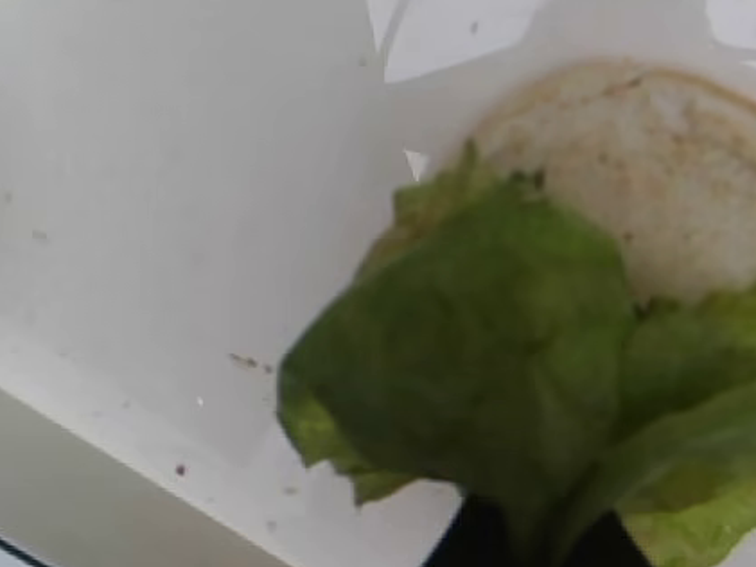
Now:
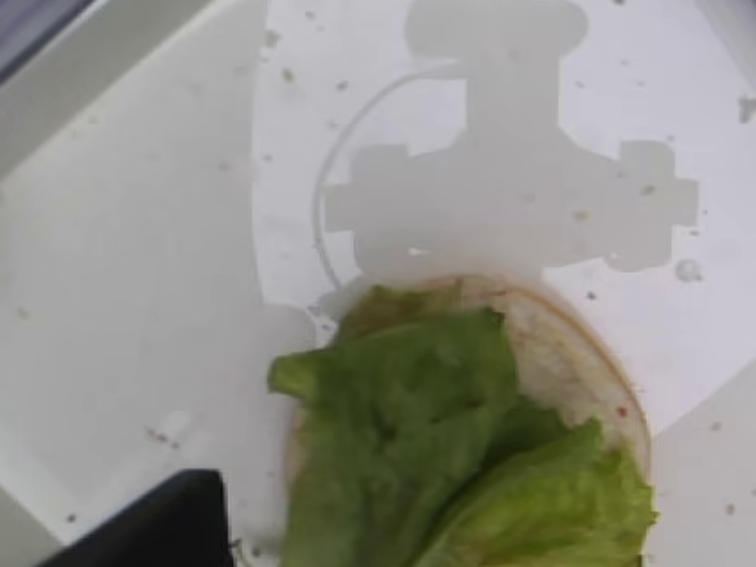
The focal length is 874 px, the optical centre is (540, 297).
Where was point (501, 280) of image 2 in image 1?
[631, 65]
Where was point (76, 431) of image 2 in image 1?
[145, 371]
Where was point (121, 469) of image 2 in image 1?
[210, 407]
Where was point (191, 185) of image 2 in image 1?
[180, 19]
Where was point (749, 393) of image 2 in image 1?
out of view
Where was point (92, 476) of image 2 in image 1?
[180, 420]
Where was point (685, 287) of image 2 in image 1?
out of view
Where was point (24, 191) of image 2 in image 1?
out of view
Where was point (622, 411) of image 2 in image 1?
out of view
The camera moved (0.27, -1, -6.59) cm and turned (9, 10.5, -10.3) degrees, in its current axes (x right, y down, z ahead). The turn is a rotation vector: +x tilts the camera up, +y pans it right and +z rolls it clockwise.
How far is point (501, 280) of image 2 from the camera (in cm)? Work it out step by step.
In image 1: (631, 65)
Lens distortion: small
With the camera's turn undone = (631, 65) rotated by (-9, -10.5, 10.3) degrees = (497, 213)
Disparity in y = 213 - 280 = -67 px
Pixels from centre = 213 - 297 = -84 px
Depth = (focal length × move down - pixels from centre × move ahead) / disparity = (874 × (-1) - (-84) × (-6.59)) / (-67) = (-874 - 553.56) / (-67) = -1427.56 / (-67) = 21.3 cm
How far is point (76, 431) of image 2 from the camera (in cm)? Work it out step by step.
In image 1: (145, 371)
Lens distortion: small
With the camera's turn undone = (145, 371) rotated by (-9, -10.5, 10.3) degrees = (-100, 430)
Disparity in x = -100 - 76 = -176 px
Pixels from centre = -100 - 540 = -640 px
Depth = (focal length × move right - pixels from centre × move ahead) / disparity = (874 × 0.27 - (-640) × (-6.59)) / (-176) = (235.98 - 4217.6) / (-176) = -3981.62 / (-176) = 22.6 cm
